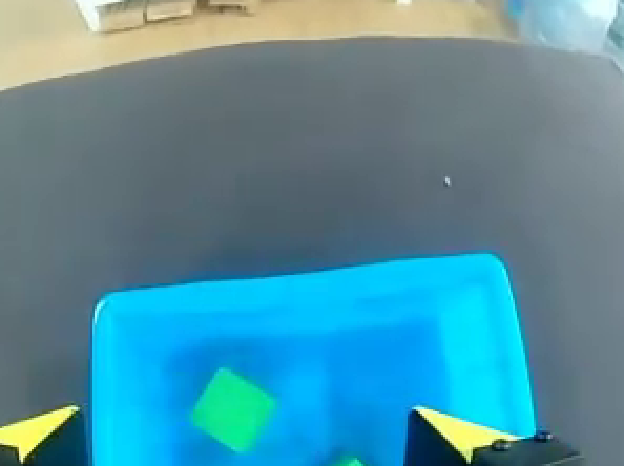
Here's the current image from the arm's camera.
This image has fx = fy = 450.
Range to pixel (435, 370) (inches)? 8.6
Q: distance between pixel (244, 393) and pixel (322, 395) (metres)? 0.043
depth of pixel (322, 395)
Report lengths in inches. 8.4
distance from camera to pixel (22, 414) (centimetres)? 20.6
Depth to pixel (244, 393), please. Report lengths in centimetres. 19.1
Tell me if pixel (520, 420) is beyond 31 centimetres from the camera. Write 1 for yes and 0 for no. 0
